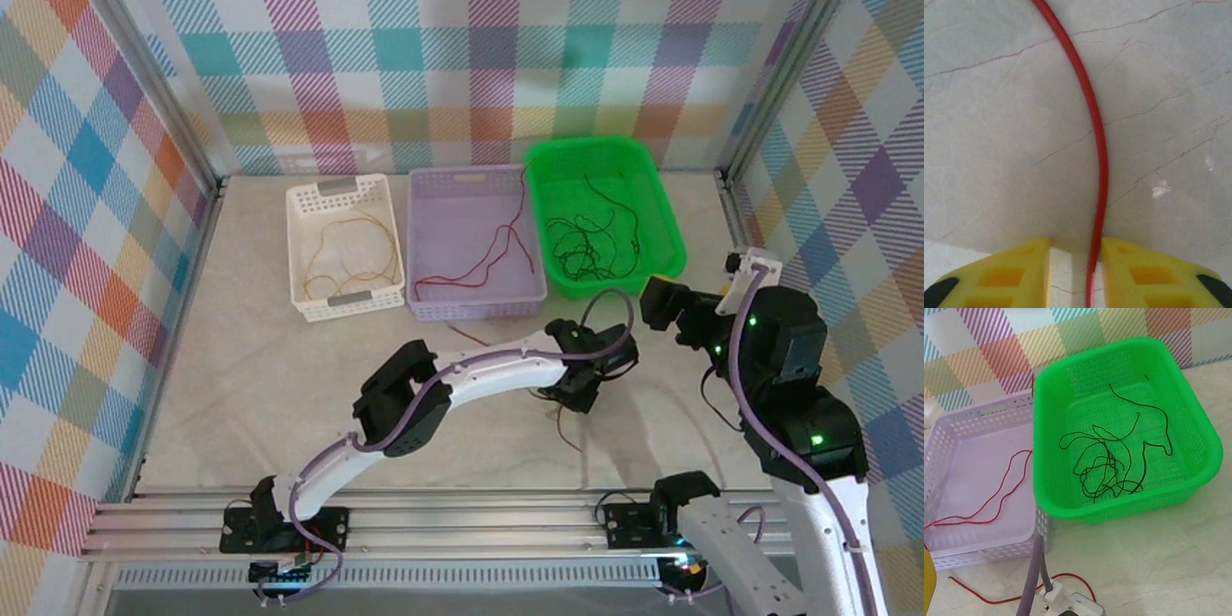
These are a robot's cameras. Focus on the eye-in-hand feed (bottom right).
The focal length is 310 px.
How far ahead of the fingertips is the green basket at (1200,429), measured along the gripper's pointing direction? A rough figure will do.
Still 33 cm.
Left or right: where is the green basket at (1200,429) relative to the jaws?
Right.
